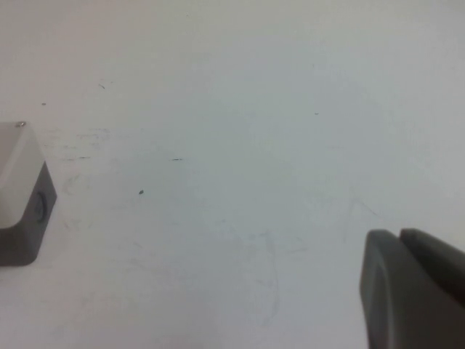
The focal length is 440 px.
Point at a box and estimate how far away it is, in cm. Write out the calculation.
Pixel: (21, 192)
Edge pixels: (28, 124), (28, 264)
Size in pixels = 264 - 124 = 140 px
Actual size ≈ 9.0 cm
Depth = focal length × actual size / size in pixels = 440 × 9.0 / 140 = 28.3 cm
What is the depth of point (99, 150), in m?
0.373
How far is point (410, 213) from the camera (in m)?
0.306
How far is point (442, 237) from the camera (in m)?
0.289
